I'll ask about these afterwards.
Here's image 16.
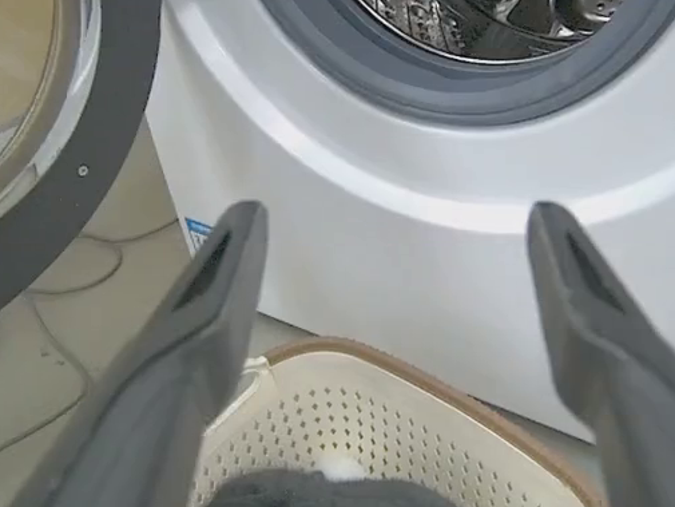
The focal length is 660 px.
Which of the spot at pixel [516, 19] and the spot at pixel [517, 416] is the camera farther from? spot at pixel [516, 19]
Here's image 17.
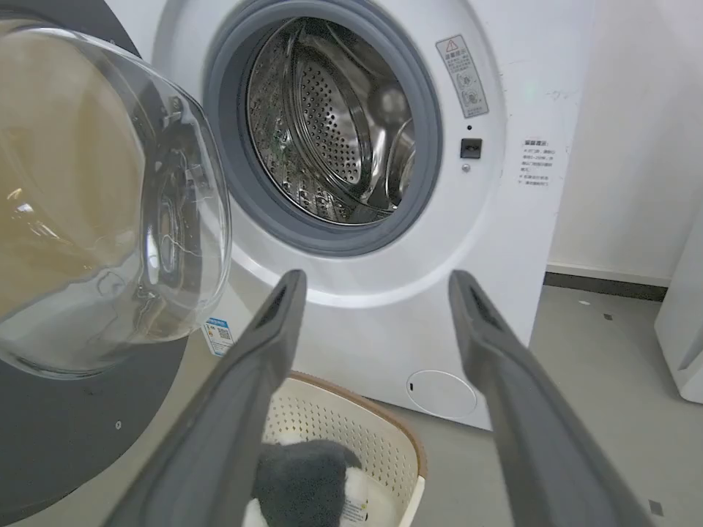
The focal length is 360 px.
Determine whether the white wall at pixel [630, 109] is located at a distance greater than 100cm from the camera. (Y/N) N
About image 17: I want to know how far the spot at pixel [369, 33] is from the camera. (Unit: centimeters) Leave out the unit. 37
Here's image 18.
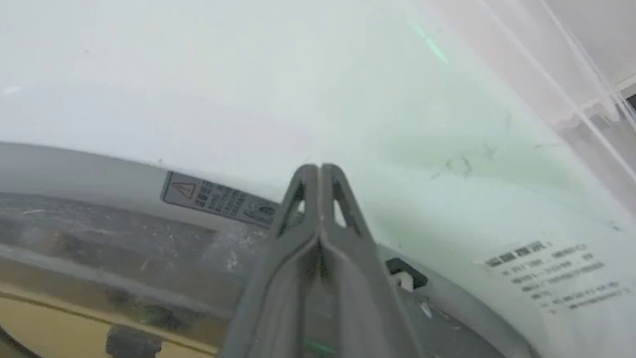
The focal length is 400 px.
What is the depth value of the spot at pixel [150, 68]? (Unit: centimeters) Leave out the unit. 10
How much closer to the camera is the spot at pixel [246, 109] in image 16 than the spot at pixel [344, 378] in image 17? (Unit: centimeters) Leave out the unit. 9
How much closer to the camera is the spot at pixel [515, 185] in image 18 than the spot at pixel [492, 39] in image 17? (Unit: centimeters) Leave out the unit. 20
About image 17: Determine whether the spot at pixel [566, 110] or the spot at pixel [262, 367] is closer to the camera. spot at pixel [262, 367]
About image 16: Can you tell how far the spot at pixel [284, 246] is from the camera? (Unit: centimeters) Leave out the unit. 65
